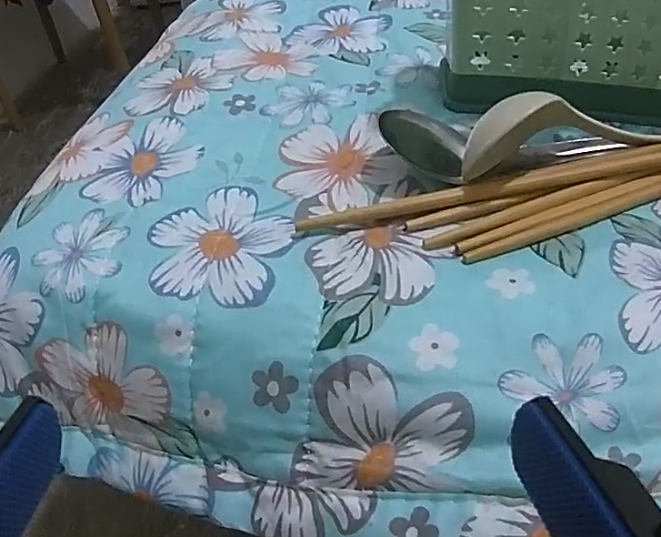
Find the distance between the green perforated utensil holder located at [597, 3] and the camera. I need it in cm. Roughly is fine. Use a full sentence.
The green perforated utensil holder located at [597, 3] appears at a camera distance of 24 centimetres.
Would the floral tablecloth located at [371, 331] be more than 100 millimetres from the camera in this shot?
yes
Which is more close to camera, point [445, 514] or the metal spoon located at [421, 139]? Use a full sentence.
Of the two, point [445, 514] and the metal spoon located at [421, 139], the one nearest the camera is point [445, 514].
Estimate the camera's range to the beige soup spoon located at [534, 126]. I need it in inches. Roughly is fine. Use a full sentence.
The distance between the lens and the beige soup spoon located at [534, 126] is 9 inches.
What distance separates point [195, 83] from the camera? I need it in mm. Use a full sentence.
From the lens, point [195, 83] is about 325 millimetres away.
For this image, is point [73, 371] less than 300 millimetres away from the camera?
yes
